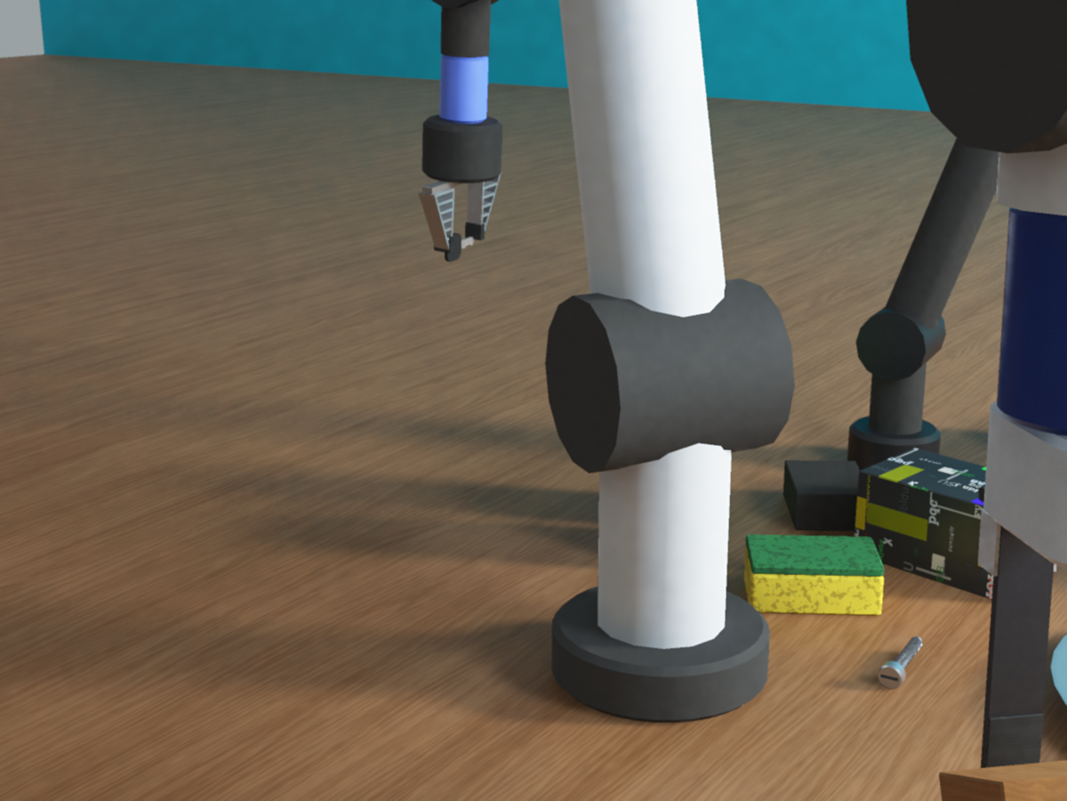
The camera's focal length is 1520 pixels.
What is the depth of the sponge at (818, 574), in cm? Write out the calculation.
Physical size ~ 8.9 cm
Edge pixels: (744, 573), (882, 576)
Apparent size = sqrt((882 - 744)**2 + (576 - 573)**2) = 138 px
Depth = focal length * physical size / apparent size = 1520 * 8.9 / 138 = 98.0 cm
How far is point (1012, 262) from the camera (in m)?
0.54
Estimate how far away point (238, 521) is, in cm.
115.9
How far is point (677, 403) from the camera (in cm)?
81.5
